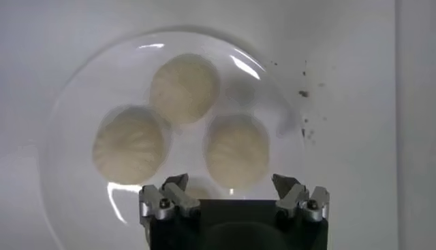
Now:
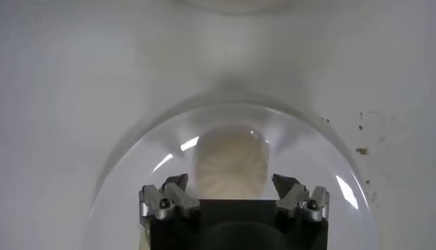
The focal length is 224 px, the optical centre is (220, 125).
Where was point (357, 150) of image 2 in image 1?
[299, 92]
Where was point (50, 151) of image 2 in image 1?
[10, 65]
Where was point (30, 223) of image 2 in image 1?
out of view
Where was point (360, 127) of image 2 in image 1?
[303, 72]
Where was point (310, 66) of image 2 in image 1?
[262, 13]
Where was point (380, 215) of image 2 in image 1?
[314, 150]
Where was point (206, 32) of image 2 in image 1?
out of view
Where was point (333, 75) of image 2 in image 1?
[282, 24]
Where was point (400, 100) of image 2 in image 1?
[340, 53]
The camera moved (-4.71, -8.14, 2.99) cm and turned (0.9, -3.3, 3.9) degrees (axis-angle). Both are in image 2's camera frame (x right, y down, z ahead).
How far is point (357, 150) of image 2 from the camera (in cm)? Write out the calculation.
In image 1: (299, 92)
Lens distortion: small
Corrected for the turn = (299, 92) rotated by (-0.9, 3.3, -3.9) degrees = (311, 89)
Parallax in y = 89 - 150 = -61 px
Pixels from centre = 89 - 125 = -36 px
Depth = (focal length × move down - pixels from centre × move ahead) / parallax = (224 × (-8.14) - (-36) × 2.99) / (-61) = (-1823.36 - (-107.64)) / (-61) = -1715.72 / (-61) = 28.1 cm
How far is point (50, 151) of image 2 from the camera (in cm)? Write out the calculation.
In image 1: (10, 65)
Lens distortion: small
Corrected for the turn = (10, 65) rotated by (-0.9, 3.3, -3.9) degrees = (30, 85)
Parallax in y = 85 - 151 = -66 px
Pixels from centre = 85 - 125 = -40 px
Depth = (focal length × move down - pixels from centre × move ahead) / parallax = (224 × (-8.14) - (-40) × 2.99) / (-66) = (-1823.36 - (-119.6)) / (-66) = -1703.76 / (-66) = 25.8 cm
